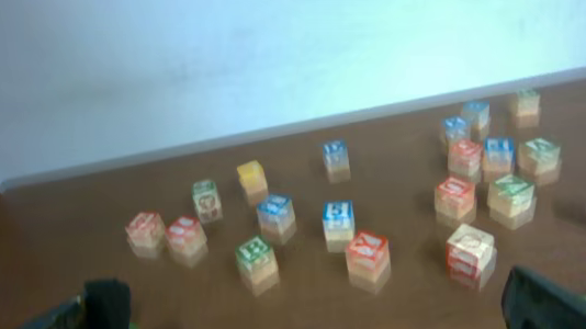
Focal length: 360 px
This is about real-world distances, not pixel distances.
Pixel (579,254) is how far from pixel (20,219)?
Answer:
71 centimeters
what is distance of pixel (58,233) to the camera
Answer:
50 centimeters
Camera distance of pixel (225,242)?
Answer:
41 centimeters
So is pixel (283,148) further from the camera than 110 centimeters, would you say?
Answer:
no
